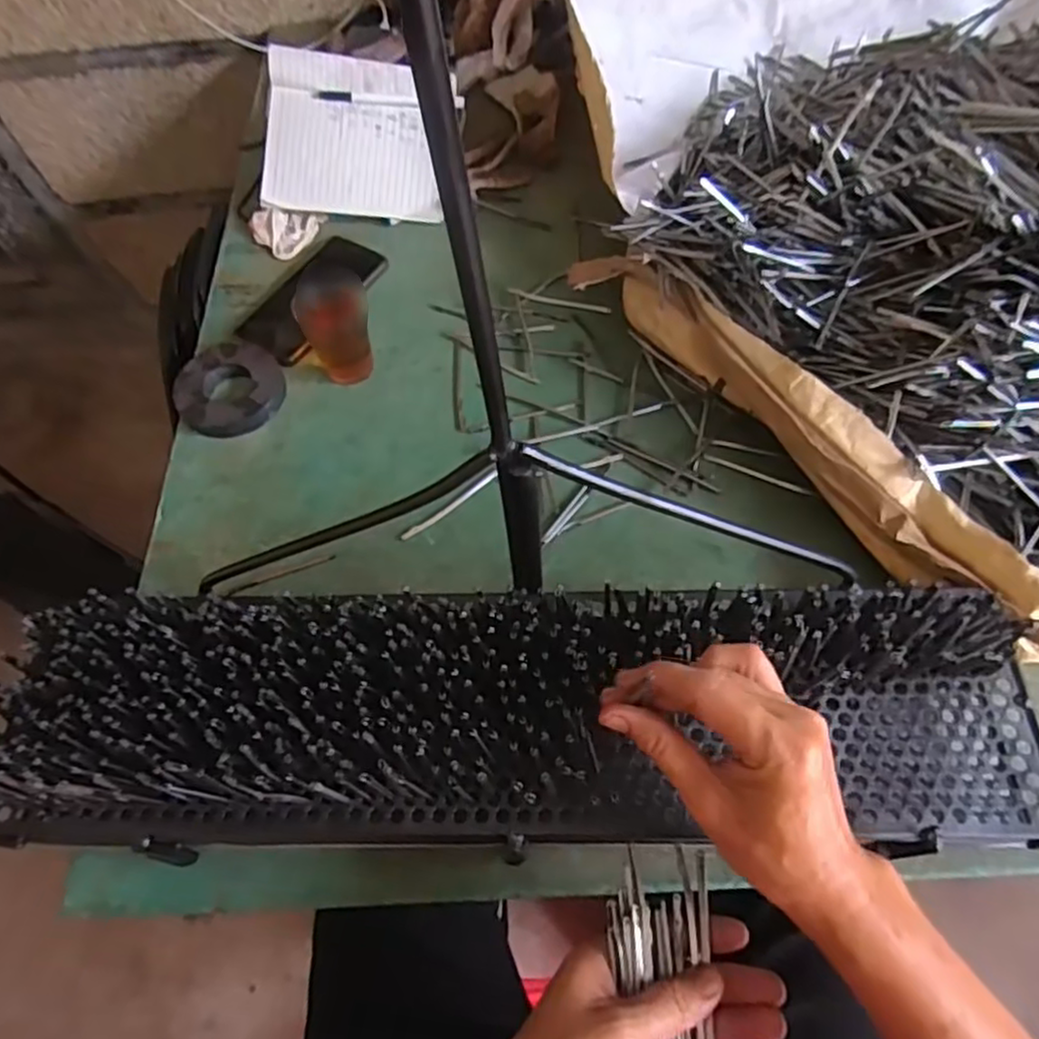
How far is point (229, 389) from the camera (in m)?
0.615
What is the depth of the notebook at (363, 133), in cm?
74.0
